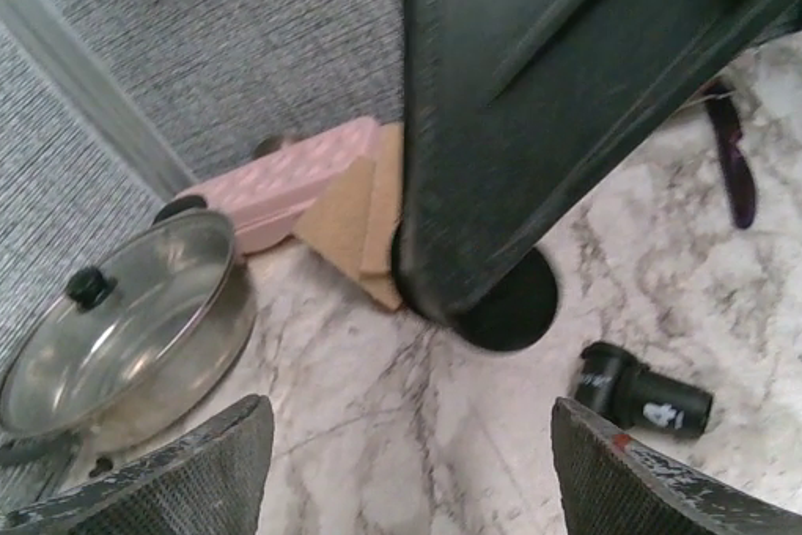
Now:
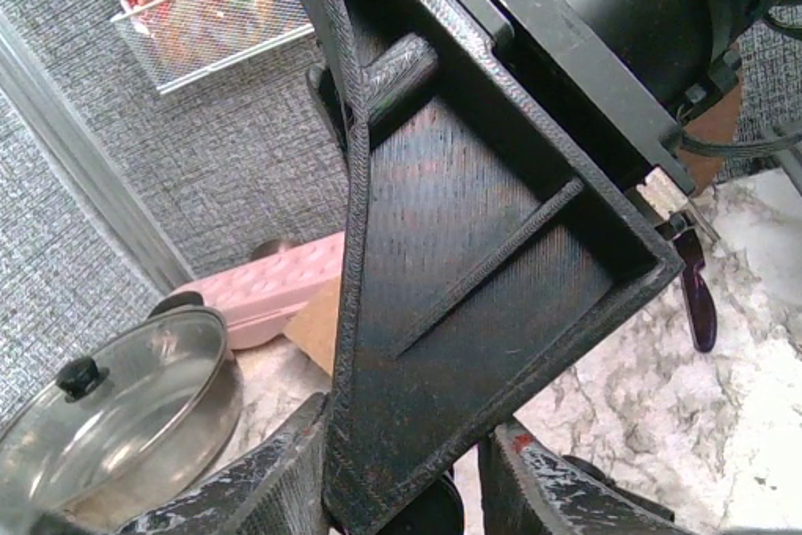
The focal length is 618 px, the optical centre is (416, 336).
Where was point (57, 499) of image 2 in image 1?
[80, 410]
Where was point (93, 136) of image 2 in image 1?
[72, 29]
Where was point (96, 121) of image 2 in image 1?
[73, 12]
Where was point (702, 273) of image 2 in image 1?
[739, 144]
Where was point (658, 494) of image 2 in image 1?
[694, 378]
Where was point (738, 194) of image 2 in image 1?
[781, 55]
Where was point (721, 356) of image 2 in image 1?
[761, 232]
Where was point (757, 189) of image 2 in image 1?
out of view
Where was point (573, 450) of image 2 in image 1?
[603, 337]
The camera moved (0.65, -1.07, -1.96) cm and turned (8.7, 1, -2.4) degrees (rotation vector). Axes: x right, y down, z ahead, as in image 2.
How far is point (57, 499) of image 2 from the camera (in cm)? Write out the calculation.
In image 1: (80, 410)
Lens distortion: small
Corrected for the turn = (80, 410) rotated by (-8.7, -1, 2.4) degrees = (51, 494)
Shift in x = 51 - 57 = -6 px, too small to triangulate
Depth ~ 58.4 cm
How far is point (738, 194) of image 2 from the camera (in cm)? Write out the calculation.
In image 1: (781, 55)
Lens distortion: small
Corrected for the turn = (781, 55) rotated by (-8.7, -1, 2.4) degrees = (757, 178)
Shift in x = 757 - 738 = 19 px
Pixels from centre = 757 - 416 = 341 px
Depth = (focal length * move right - pixels from centre * move ahead) / shift = (618 * 0.65 - 341 * (-1.96)) / 19 = (401.7 - (-668.36)) / 19 = 1070.06 / 19 = 56.3 cm
